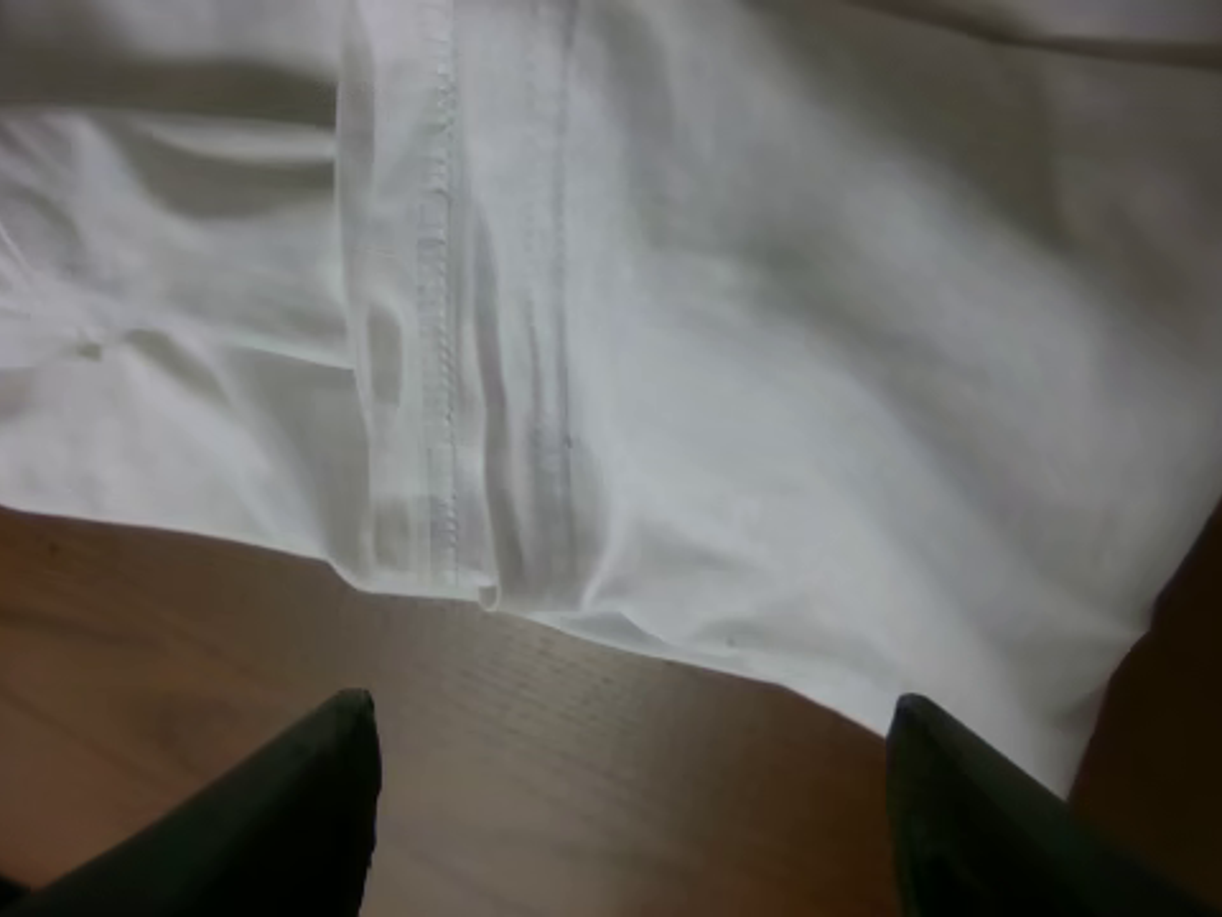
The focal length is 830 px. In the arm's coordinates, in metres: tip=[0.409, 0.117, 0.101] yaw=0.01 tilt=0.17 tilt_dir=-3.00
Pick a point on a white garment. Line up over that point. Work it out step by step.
White garment: at (548, 306)
Going straight down, the gripper lands at: (706, 450)
Offset right in the image ≈ -0.032 m
Offset up in the image ≈ 0.028 m
Image right, in the arm's axes = (cos(yaw), sin(yaw)) = (cos(0.01), sin(0.01)) = (1.000, 0.010)
Image up, in the arm's axes = (-sin(yaw), cos(yaw)) = (-0.010, 1.000)
Move = offset right × image right + offset up × image up = -0.032 × (1.000, 0.010) + 0.028 × (-0.010, 1.000) = (-0.032, 0.028) m
Goal = tip + move = (0.409, 0.117) + (-0.032, 0.028) = (0.377, 0.145) m
Distance to move = √((-0.032)² + 0.028²) = 0.043 m
Already lined up (within 0.02 m)? 0.043 ≥ 0.02, so no
